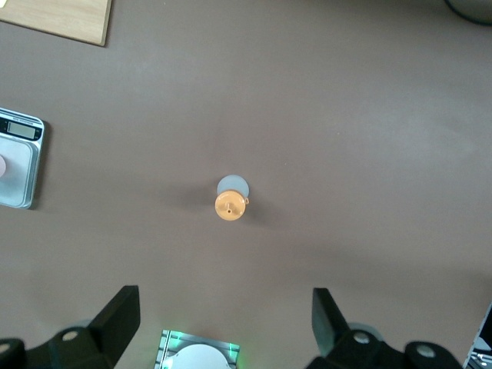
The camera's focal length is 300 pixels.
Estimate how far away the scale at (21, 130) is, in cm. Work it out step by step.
True size ≈ 20.0 cm
Edges: (22, 114), (22, 207)
Apparent size = 207 − 114 = 93 px
Depth = focal length × true size / apparent size = 300 × 20.0 / 93 = 64.5 cm
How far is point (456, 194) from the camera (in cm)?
68.8
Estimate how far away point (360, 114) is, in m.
0.655
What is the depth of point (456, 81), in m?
0.647
